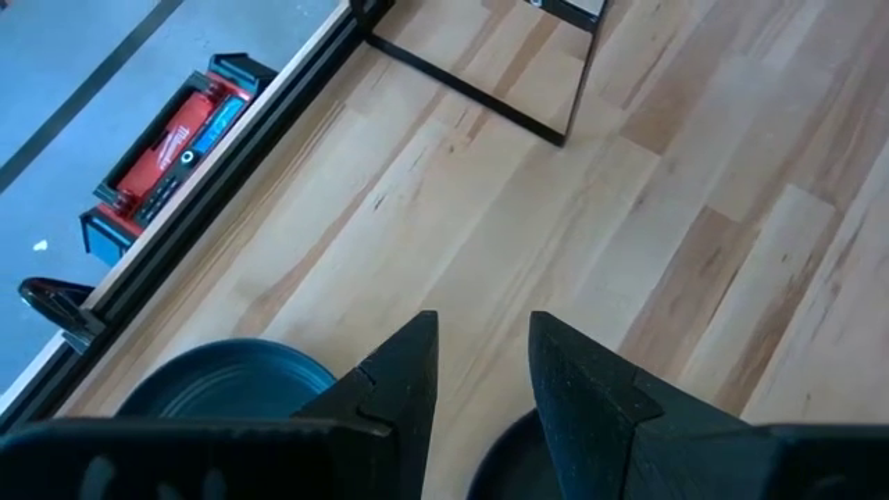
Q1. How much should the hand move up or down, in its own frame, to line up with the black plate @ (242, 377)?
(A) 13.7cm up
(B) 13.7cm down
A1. (B)

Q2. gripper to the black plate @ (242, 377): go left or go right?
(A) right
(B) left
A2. (B)

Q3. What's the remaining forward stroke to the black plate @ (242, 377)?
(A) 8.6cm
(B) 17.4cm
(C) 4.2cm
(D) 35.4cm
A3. (B)

